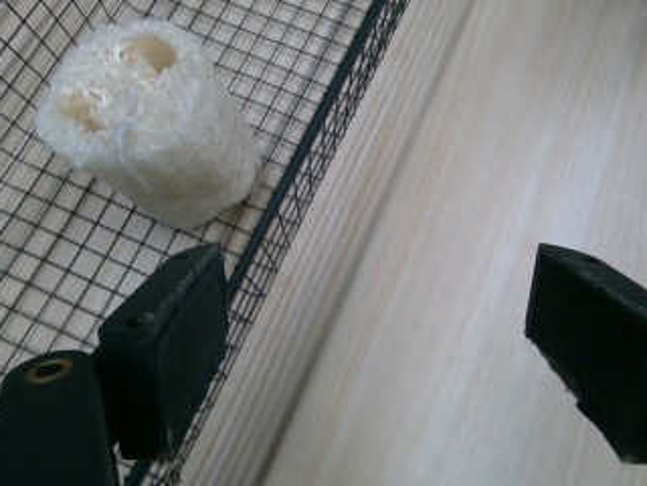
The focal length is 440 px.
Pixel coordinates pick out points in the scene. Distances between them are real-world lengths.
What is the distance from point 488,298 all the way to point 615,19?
0.625ft

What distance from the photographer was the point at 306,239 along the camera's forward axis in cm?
22.0

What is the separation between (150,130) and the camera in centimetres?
13.8

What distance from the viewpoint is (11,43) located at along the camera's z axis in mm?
246

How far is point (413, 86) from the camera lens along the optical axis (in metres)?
0.242

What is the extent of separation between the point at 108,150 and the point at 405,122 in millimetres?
153

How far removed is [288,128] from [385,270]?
91 millimetres

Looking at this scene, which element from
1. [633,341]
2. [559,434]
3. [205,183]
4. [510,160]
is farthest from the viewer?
[510,160]

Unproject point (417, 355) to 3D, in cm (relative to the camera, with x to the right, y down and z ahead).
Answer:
(4.5, 5.3, 20.7)

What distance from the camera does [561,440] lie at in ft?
0.649

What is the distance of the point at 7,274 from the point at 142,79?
0.434ft

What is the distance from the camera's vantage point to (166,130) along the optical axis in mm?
139

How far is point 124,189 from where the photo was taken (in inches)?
6.29

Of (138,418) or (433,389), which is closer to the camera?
(138,418)

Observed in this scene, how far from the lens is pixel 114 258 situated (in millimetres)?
217

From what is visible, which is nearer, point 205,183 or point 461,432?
point 205,183

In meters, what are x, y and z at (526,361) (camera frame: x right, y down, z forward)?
(0.098, 0.057, 0.206)

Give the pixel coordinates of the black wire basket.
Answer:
(316, 142)
